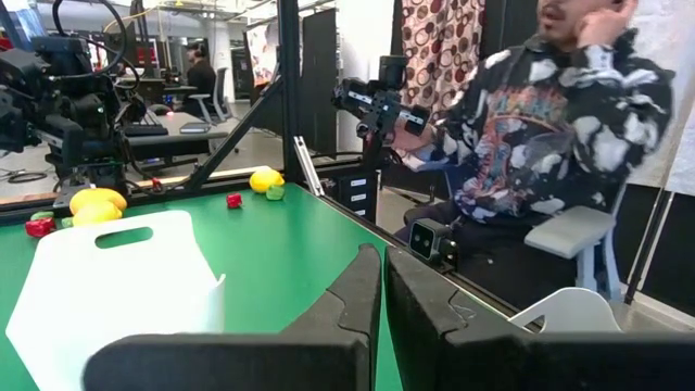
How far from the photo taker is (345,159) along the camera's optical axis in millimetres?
982

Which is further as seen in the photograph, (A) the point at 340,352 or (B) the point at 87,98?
(B) the point at 87,98

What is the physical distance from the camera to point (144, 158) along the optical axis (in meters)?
1.04

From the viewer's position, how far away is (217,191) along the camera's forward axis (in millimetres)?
753

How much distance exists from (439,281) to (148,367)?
60mm

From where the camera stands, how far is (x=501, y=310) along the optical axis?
15.24 inches

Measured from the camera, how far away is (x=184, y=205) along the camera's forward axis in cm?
67.4

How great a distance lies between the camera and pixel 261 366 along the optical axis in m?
0.04

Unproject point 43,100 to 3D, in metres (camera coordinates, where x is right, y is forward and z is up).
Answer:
(-0.408, 0.463, 0.131)

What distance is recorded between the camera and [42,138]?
0.46 meters

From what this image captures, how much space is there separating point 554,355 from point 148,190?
0.79 metres

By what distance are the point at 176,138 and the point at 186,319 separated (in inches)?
37.23

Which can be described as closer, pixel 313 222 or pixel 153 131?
pixel 313 222

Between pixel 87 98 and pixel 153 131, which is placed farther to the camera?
pixel 153 131

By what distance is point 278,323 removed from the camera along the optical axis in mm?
361

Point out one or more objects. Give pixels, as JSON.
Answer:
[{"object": "person", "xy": [532, 121]}]

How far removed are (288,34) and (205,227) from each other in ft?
1.42

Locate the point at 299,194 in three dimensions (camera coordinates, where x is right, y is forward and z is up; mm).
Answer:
(-108, 742, 8)
